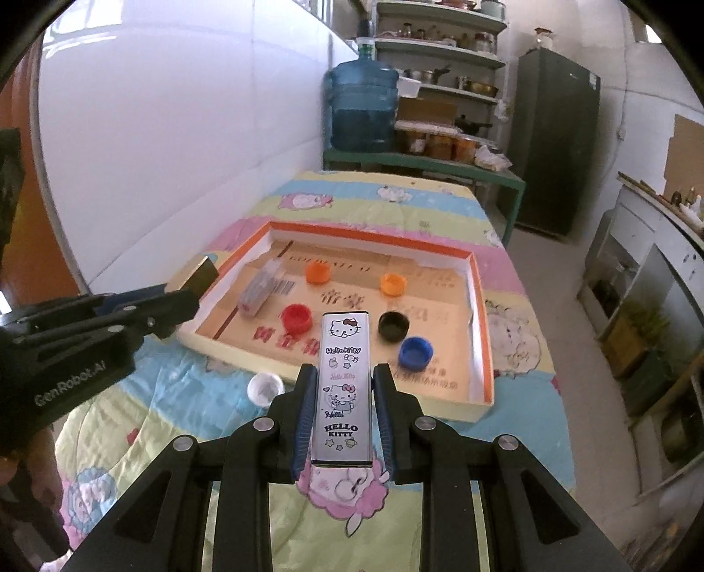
How wide do my fingers need to spread to hold the red cap, in centimetres?
Something like 3.0 cm.

Which one is more in the foreground, the white Hello Kitty box or the pastel cartoon bedspread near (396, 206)?
Pretty sure it's the white Hello Kitty box.

What's the camera depth reading for the red cap, in centimetres?
I'd estimate 27.0 cm.

